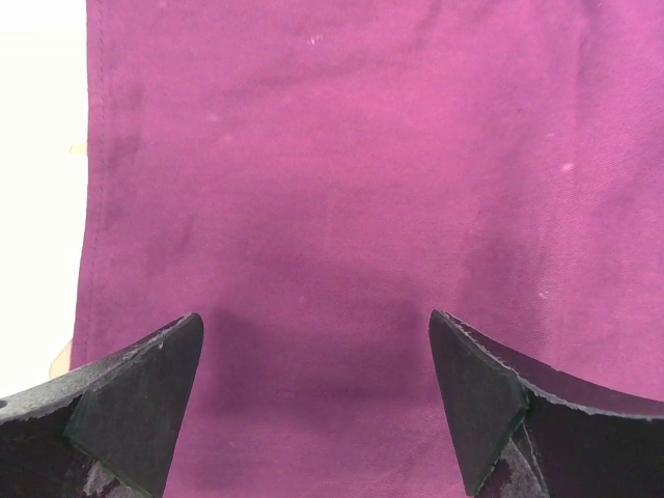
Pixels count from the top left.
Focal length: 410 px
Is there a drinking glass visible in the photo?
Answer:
No, there is not.
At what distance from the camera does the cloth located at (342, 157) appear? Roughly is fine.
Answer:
17 cm
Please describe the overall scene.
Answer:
A magenta-purple piece of fabric with a stitched edge and a few small light specks fills most of the view. A bright white area lies along the left side, and two dark gripper fingers extend into the frame from the lower corners.
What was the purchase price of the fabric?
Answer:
The price of the fabric cannot be determined from the photo.
